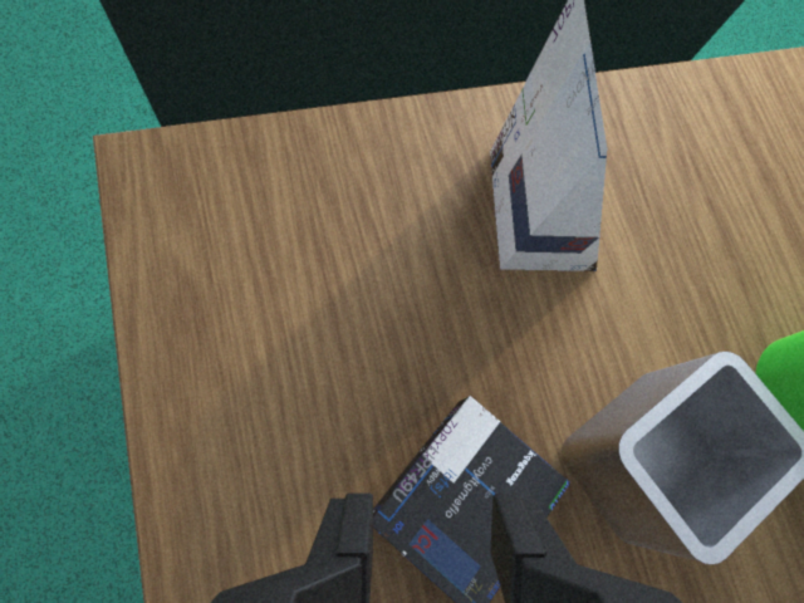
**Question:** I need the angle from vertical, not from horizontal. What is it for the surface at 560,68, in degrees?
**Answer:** 0

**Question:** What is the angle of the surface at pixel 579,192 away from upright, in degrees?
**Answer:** 0

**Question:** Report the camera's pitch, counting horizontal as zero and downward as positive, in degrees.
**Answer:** 71

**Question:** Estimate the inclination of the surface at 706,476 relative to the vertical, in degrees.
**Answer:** 1

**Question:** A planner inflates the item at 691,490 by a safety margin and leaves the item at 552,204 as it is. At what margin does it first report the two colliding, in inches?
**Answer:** 3.2

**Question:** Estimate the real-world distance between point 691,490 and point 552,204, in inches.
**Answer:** 8.2

